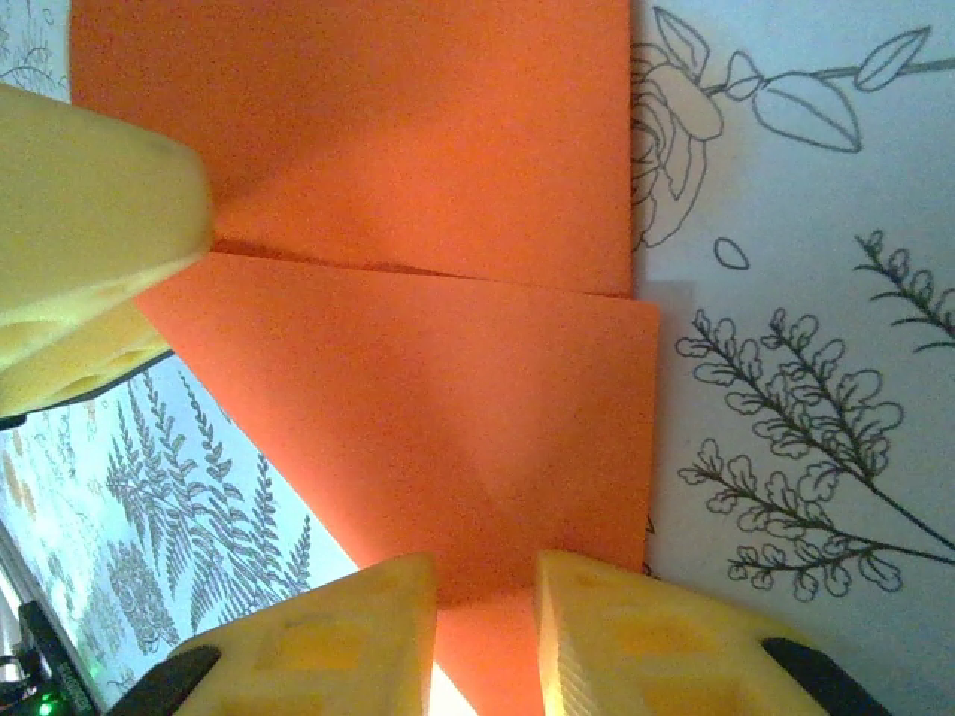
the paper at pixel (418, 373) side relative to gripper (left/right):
Left.
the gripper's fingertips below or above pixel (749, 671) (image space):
Above.
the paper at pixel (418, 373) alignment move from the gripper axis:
Left 1.1 centimeters and up 3.0 centimeters.
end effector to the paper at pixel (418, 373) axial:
1.5 centimeters.
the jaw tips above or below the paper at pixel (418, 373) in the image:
Below.
